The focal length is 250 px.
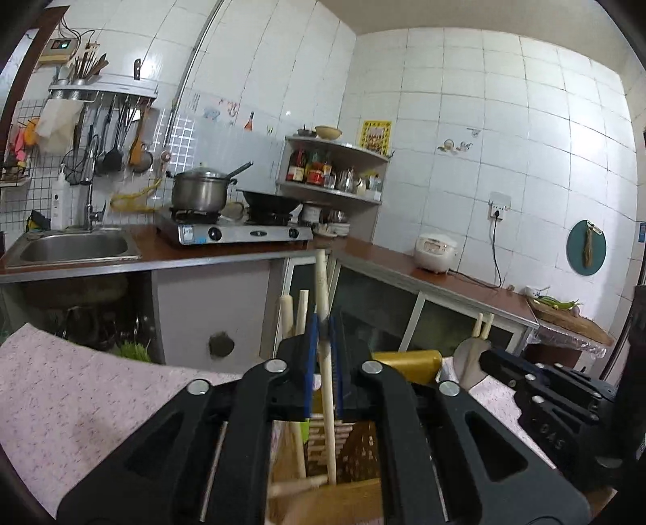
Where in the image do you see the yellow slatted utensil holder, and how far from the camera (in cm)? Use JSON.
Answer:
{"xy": [363, 444], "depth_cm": 17.4}

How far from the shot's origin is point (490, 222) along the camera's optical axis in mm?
1304

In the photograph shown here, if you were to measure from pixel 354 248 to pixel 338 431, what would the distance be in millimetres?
1370

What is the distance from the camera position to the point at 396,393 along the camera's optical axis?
2.56 inches

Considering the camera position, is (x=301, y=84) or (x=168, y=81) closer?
(x=168, y=81)

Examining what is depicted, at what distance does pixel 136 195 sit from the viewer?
92.0 centimetres

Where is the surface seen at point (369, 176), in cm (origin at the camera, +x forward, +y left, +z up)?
(169.8, -33.4, 57.9)

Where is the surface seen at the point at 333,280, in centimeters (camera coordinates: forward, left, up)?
(136.7, -5.7, -12.2)

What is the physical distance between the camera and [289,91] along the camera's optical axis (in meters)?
1.458

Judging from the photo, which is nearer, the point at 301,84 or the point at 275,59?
the point at 275,59

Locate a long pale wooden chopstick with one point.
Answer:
[328,404]

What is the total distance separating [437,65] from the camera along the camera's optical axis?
1.340 meters

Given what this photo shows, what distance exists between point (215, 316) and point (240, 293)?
0.495 feet

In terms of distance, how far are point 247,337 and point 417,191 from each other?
1.401 m

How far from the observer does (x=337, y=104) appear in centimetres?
186.6

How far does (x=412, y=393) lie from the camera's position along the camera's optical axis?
6.5 centimetres

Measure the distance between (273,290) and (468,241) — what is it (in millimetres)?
1219

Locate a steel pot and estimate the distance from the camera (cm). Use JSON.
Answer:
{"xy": [200, 190], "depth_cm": 86.8}

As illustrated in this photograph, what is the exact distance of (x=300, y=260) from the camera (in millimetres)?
1188

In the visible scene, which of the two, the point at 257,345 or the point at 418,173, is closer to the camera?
the point at 257,345
